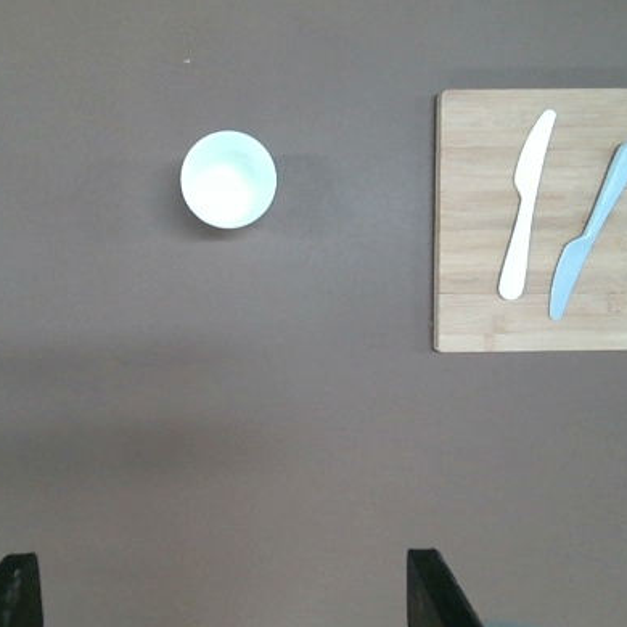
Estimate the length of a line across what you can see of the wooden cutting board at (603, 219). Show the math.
True size ~ 23.4 cm
Edges: (603, 90), (603, 348)
Size in the image = 348 - 90 = 258 px
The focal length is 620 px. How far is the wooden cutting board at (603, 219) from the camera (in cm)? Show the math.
Depth = focal length * true size / size in the image = 620 * 23.4 / 258 = 56.2 cm
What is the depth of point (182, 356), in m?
0.593
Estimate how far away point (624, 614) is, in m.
0.625
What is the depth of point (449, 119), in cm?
55.8
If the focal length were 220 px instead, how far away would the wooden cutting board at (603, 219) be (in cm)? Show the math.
Depth = focal length * true size / size in the image = 220 * 23.4 / 258 = 20.0 cm
